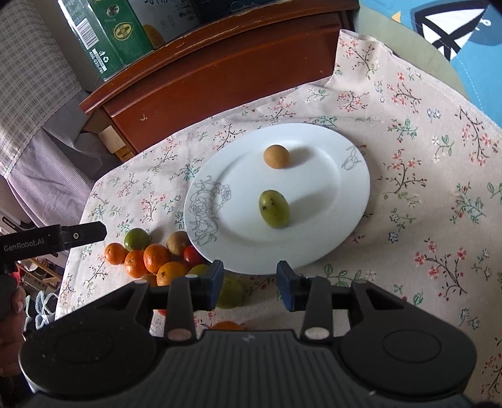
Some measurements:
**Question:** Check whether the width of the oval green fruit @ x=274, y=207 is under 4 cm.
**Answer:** yes

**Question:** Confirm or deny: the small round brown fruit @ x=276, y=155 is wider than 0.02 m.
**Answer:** yes

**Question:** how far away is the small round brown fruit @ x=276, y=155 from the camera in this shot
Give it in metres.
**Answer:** about 0.261 m

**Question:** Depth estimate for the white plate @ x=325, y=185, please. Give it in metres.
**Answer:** about 0.232 m

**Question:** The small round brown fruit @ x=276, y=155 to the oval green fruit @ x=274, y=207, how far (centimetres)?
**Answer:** about 8.6 cm

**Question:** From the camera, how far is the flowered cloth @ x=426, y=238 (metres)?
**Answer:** about 0.161 m

